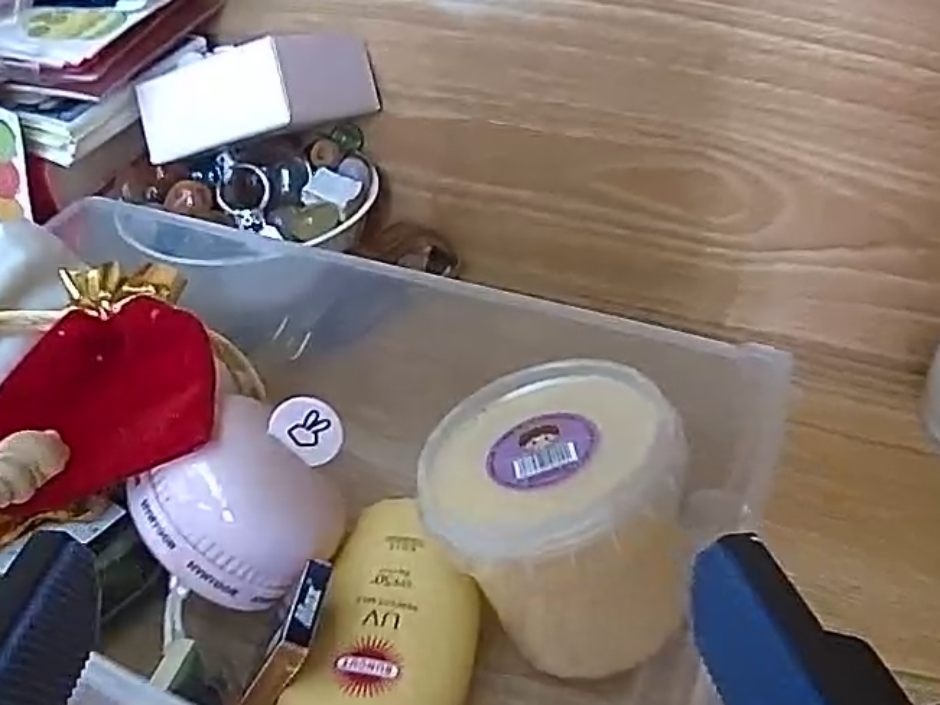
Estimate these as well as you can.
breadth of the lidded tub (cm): 6
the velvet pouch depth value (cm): 25
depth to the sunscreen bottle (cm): 22
